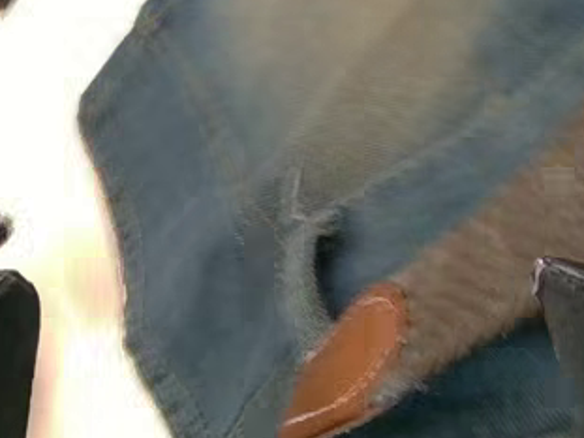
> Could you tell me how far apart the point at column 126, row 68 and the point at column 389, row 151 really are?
Roughly 19.6 cm.
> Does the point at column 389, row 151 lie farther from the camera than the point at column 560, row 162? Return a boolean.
True
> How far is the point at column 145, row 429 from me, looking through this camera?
Roughly 27.7 cm.
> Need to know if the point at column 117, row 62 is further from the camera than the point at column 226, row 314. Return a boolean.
True
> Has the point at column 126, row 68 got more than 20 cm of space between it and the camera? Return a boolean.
True
